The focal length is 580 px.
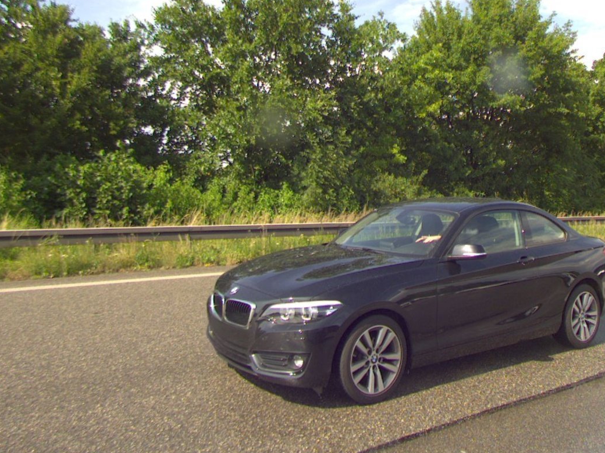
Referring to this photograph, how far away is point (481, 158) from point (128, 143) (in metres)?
13.6

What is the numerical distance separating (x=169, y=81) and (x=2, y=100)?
534 cm

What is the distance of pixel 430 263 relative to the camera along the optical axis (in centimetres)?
462

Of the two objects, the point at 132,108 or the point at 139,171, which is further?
the point at 132,108

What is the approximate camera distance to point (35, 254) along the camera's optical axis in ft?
35.5

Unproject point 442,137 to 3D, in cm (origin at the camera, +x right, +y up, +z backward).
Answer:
(562, 344, -2265)

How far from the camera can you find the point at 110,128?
56.7 feet

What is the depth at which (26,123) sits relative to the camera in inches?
625

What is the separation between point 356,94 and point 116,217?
9044mm

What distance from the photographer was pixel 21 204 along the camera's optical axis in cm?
1407

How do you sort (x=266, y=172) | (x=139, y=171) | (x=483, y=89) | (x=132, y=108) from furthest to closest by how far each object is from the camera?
1. (x=483, y=89)
2. (x=266, y=172)
3. (x=132, y=108)
4. (x=139, y=171)

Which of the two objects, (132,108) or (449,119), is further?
(449,119)

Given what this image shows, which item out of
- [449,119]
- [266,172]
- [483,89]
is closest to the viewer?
[266,172]

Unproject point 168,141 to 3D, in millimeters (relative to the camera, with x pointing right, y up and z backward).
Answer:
(-4462, 2766, -19583)

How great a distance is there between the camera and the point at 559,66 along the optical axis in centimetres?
2276

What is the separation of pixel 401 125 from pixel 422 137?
3.86 ft

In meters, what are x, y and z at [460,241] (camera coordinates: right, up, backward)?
(1.31, -0.12, -4.72)

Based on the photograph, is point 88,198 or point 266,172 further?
point 266,172

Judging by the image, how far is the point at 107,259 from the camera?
11349 millimetres

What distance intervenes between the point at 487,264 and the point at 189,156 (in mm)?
14912

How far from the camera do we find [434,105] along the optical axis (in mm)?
19855

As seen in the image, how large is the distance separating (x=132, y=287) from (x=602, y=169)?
26.4 meters

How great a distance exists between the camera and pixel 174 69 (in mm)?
19329
